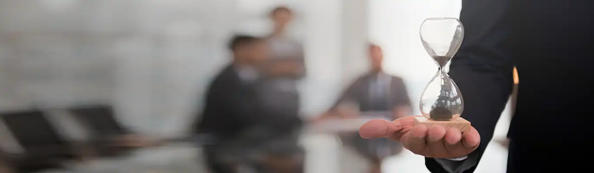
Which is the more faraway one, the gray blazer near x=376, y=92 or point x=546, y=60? The gray blazer near x=376, y=92, by depth.
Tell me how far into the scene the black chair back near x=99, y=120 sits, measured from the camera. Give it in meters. I'd estimate 4.69 m.
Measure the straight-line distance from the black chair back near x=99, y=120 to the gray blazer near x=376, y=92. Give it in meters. About 1.85 m apart.
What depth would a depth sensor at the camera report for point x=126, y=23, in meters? Its depth is about 4.66 m.
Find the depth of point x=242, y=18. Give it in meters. Estimated at 4.66 m.
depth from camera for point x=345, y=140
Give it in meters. Its depth is about 4.79 m.
